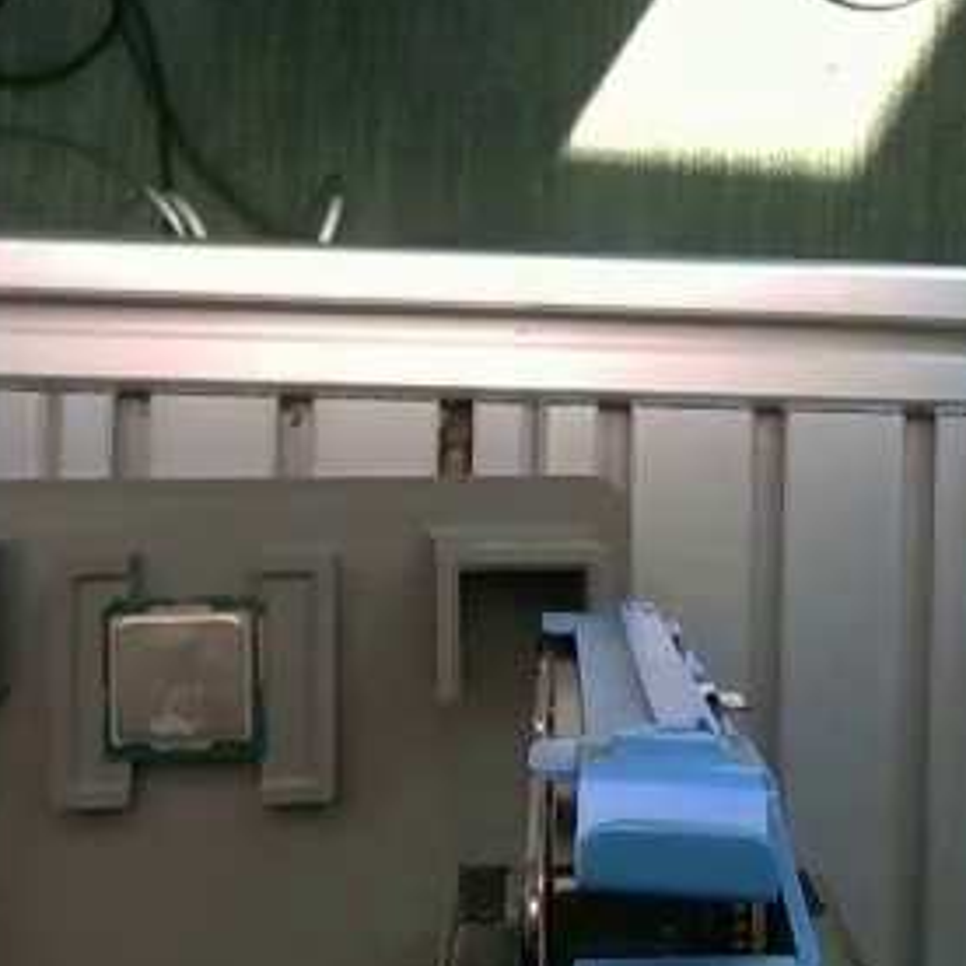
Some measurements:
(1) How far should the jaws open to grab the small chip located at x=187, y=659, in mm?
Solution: 33 mm
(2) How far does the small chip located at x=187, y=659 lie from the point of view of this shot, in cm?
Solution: 32.1 cm
